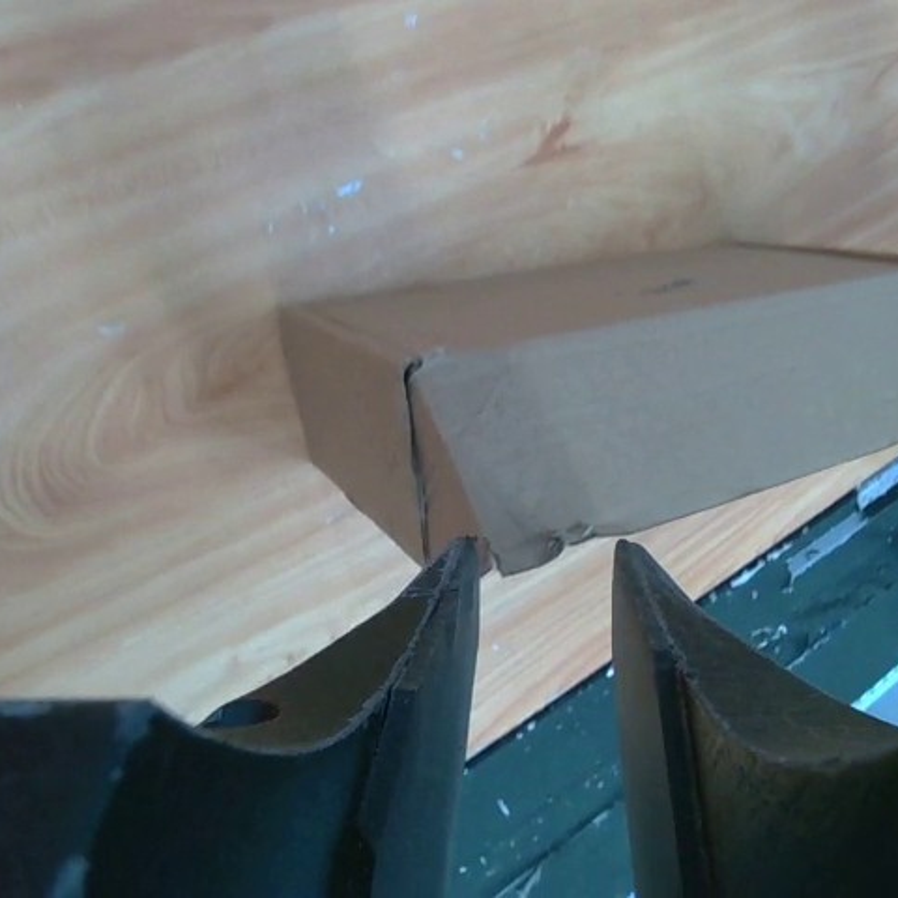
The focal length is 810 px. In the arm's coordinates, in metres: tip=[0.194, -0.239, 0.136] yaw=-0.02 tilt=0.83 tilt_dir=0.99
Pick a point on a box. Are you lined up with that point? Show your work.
Box: pixel (545, 410)
Going straight down, the gripper lands at: (519, 537)
Offset right in the image ≈ 0.015 m
Offset up in the image ≈ 0.021 m
Image right, in the arm's axes = (cos(yaw), sin(yaw)) = (cos(-0.02), sin(-0.02)) = (1.000, -0.020)
Image up, in the arm's axes = (-sin(yaw), cos(yaw)) = (0.020, 1.000)
Move = offset right * image right + offset up * image up = 0.015 * (1.000, -0.020) + 0.021 * (0.020, 1.000) = (0.015, 0.021) m
Goal = tip + move = (0.194, -0.239) + (0.015, 0.021) = (0.209, -0.218) m
Distance to move = sqrt(0.015^2 + 0.021^2) = 0.026 m
Lined up (within 0.02 m)? 0.026 >= 0.02, so no
